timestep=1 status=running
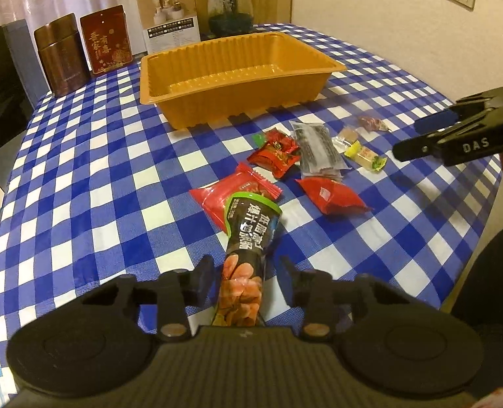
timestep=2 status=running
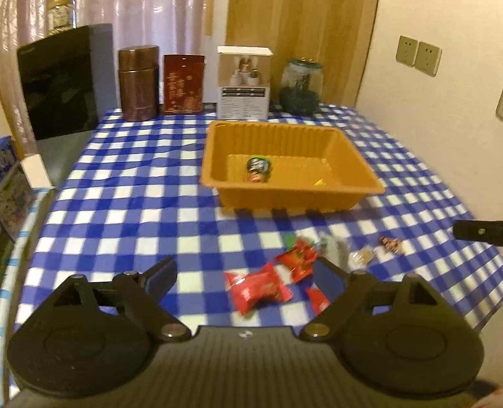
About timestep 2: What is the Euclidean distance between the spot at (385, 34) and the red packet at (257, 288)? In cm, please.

86.4

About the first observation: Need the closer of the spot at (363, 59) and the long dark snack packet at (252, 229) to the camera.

long dark snack packet at (252, 229)

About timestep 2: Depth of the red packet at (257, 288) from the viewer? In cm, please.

24.3

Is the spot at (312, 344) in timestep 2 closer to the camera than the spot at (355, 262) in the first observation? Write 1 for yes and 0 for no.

1

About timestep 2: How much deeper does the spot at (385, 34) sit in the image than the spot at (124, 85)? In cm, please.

8.5

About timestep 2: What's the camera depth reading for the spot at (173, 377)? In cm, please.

4.2

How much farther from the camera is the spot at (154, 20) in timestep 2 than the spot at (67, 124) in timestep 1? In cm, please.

72.7

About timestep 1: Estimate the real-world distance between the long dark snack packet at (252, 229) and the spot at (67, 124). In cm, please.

39.7

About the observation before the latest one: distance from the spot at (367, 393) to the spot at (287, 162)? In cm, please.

22.3

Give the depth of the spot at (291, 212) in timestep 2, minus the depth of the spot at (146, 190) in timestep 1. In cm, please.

14.2

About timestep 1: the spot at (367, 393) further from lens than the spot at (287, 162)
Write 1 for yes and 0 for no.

0

